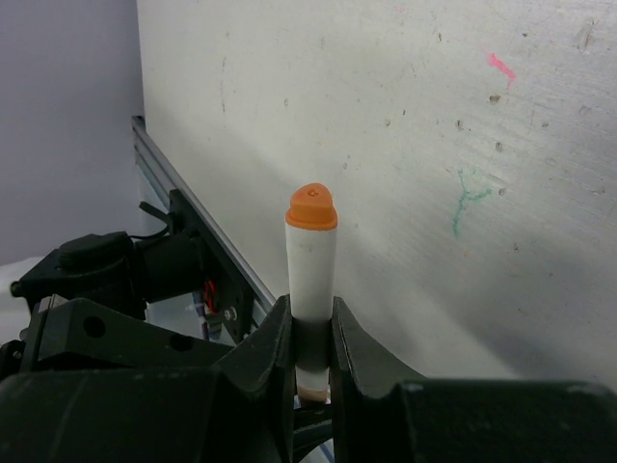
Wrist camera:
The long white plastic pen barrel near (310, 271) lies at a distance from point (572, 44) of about 10 cm.
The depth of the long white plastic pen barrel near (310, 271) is 10 cm.
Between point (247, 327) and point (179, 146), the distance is 22 cm.
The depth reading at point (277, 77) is 24 cm.
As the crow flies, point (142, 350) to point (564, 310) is 15 cm.
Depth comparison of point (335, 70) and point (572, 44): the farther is point (335, 70).
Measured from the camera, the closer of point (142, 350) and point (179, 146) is point (142, 350).
